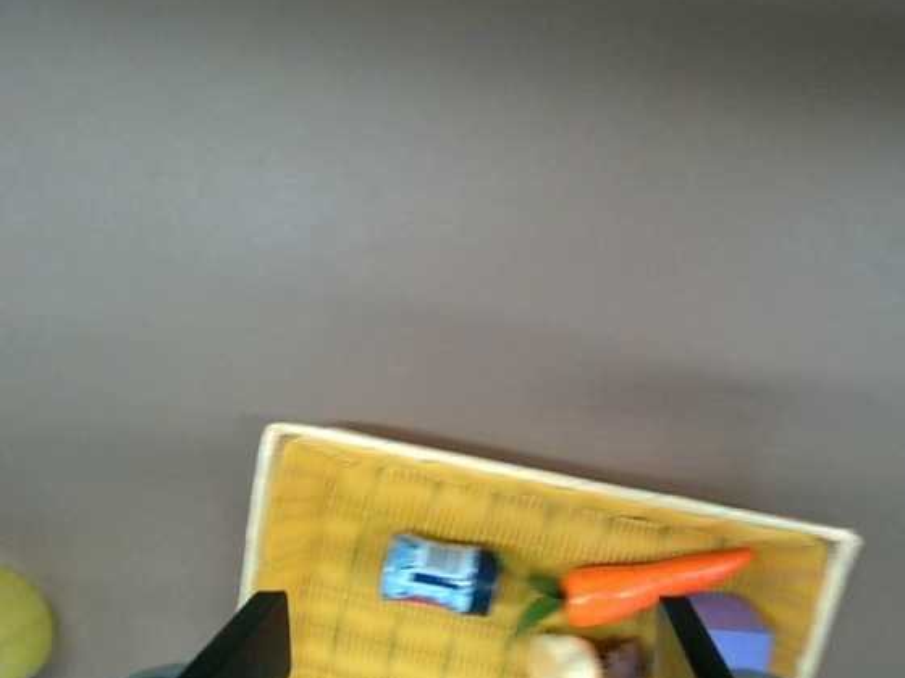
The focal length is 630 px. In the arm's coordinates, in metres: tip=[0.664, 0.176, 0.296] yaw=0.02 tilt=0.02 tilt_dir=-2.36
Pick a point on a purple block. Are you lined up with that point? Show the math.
Purple block: pixel (737, 630)
Where the gripper would land: (508, 409)
Offset right in the picture ~ 0.156 m
Offset up in the picture ~ -0.144 m
Picture right, in the arm's axes = (cos(yaw), sin(yaw)) = (cos(0.02), sin(0.02)) = (1.000, 0.020)
Picture up, in the arm's axes = (-sin(yaw), cos(yaw)) = (-0.020, 1.000)
Move = offset right * picture right + offset up * picture up = 0.156 * (1.000, 0.020) + (-0.144) * (-0.020, 1.000) = (0.159, -0.141) m
Goal = tip + move = (0.664, 0.176) + (0.159, -0.141) = (0.823, 0.035) m
Distance to move = sqrt(0.159**2 + (-0.141)**2) = 0.213 m
Lined up (within 0.02 m)? 0.213 >= 0.02, so no
